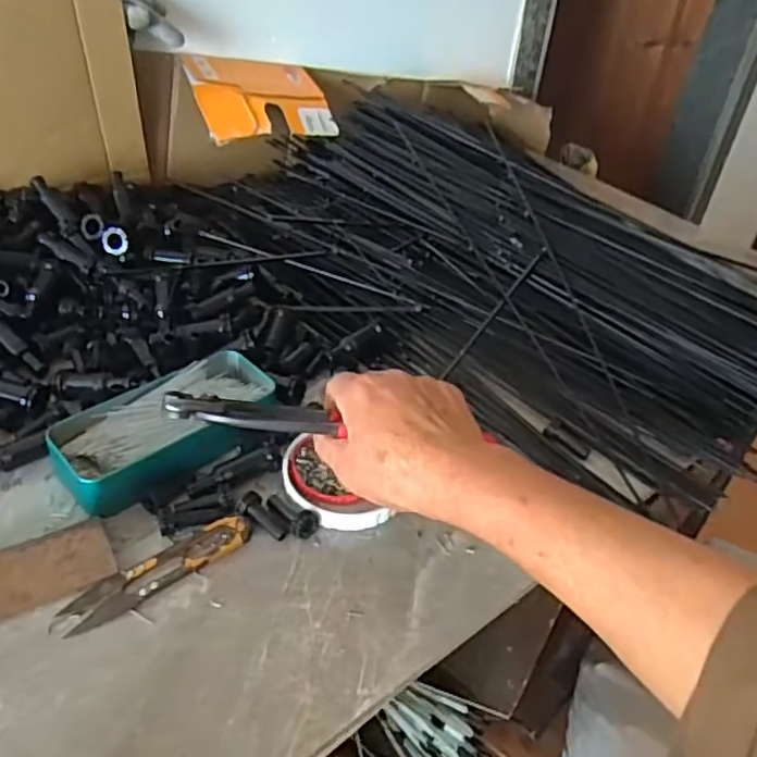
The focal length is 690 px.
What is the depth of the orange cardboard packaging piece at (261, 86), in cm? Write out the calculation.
Endpoints: (180, 54), (338, 132)
Physical size ≈ 19.8 cm
Size in the image = √((338 - 180)² + (132 - 54)²) = 176 px
Distance from the camera = focal length × physical size / size in the image = 690 × 19.8 / 176 = 77.6 cm
